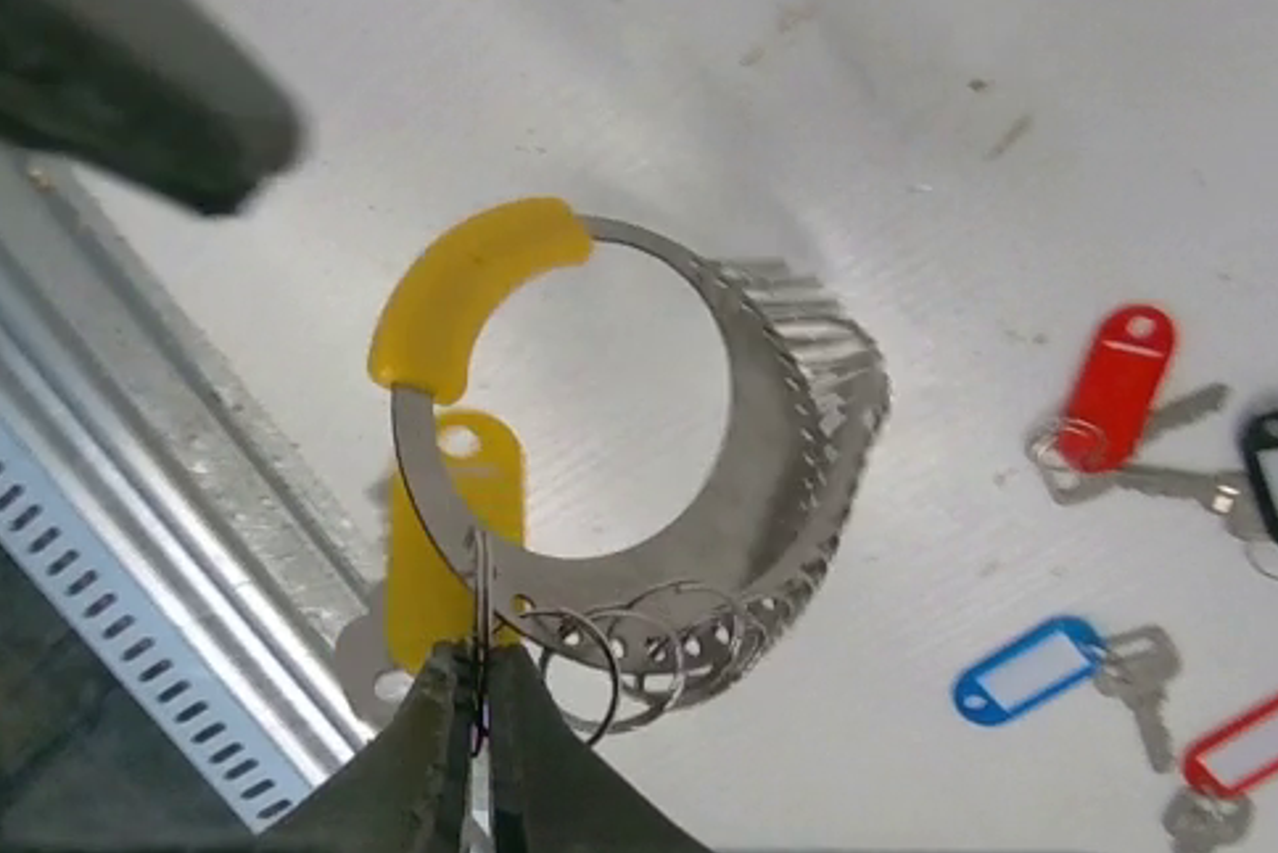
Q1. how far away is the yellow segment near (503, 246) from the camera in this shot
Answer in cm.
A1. about 19.9 centimetres

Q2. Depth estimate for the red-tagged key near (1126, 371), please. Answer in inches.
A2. about 11.4 inches

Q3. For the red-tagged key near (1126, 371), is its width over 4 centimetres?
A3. no

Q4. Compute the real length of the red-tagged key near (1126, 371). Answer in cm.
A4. about 4.9 centimetres

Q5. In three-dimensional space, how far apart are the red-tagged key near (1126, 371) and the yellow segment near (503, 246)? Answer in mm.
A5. about 200 millimetres

